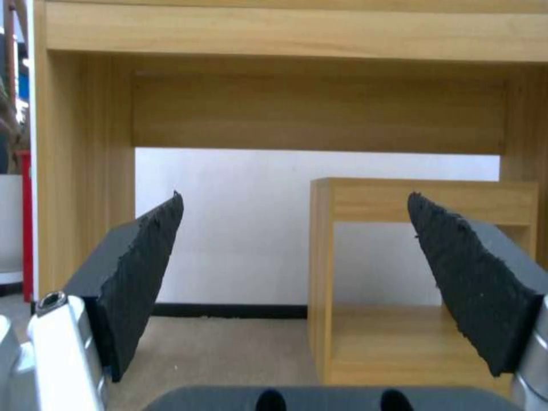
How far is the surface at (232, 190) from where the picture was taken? 1.3 metres
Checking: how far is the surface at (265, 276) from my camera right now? 1.3 metres
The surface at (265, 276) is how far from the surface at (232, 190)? 0.3 metres
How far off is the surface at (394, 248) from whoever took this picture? 1.3 metres
